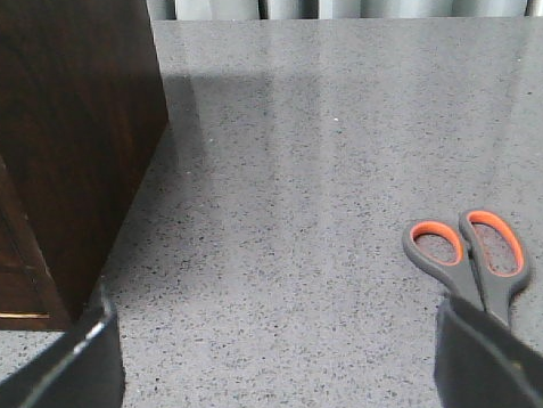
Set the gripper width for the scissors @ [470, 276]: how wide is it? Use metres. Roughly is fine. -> 0.08 metres
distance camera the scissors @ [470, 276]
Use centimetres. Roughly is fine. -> 35 centimetres
